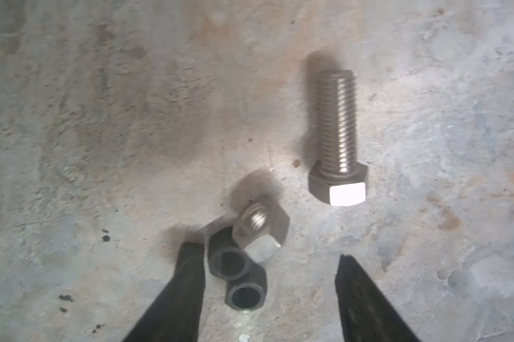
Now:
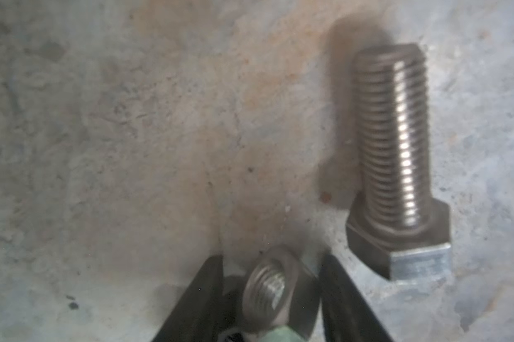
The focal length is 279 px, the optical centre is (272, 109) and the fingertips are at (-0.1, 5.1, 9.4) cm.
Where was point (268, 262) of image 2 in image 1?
[256, 204]
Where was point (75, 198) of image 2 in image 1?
[129, 151]
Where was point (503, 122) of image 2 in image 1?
[402, 121]
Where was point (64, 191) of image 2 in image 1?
[122, 146]
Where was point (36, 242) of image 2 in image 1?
[91, 183]
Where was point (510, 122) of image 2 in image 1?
[406, 122]
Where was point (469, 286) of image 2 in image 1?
[386, 235]
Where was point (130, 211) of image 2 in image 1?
[165, 163]
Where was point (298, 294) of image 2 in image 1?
[276, 220]
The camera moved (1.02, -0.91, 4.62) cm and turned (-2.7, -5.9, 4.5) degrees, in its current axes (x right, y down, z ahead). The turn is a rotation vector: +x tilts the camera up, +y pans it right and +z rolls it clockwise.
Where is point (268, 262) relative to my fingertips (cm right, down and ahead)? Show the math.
Match in image 1: (256, 204)
Lens distortion: small
With the camera's turn undone = (256, 204) rotated by (2.7, 5.9, -4.5) degrees = (292, 189)
Parallax in y = 189 - 262 = -73 px
Pixels from centre = 189 - 109 = 80 px
Depth = (focal length · move down - pixels from centre · move ahead) / parallax = (279 · (-0.91) - 80 · 4.62) / (-73) = (-253.89 - 369.6) / (-73) = -623.49 / (-73) = 8.5 cm
Right of the camera ≈ -0.1 cm
Down from the camera ≈ 4.4 cm
From the fingertips = (right, down, depth) - fingertips = (-0.1, 4.4, 8.5) - (-0.1, 5.1, 9.4) = (0.0, -0.7, -0.9) cm
Would closing now pinch that exact spot? maybe
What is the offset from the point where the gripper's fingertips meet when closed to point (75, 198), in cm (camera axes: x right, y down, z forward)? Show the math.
Match in image 1: (129, 151)
Lens distortion: small
With the camera's turn undone = (129, 151) rotated by (2.7, 5.9, -4.5) degrees = (167, 145)
Parallax in x = 167 - 75 = 92 px
Pixels from centre = 167 - 272 = -105 px
Depth = (focal length · move right - pixels from centre · move ahead) / parallax = (279 · 1.02 - (-105) · 4.62) / 92 = (284.58 - (-485.1)) / 92 = 769.68 / 92 = 8.4 cm
Right of the camera ≈ -5.9 cm
Down from the camera ≈ 2.5 cm
From the fingertips = (right, down, depth) - fingertips = (-5.9, 2.5, 8.4) - (-0.1, 5.1, 9.4) = (-5.8, -2.6, -1.0) cm
Would closing now pinch that exact spot? no
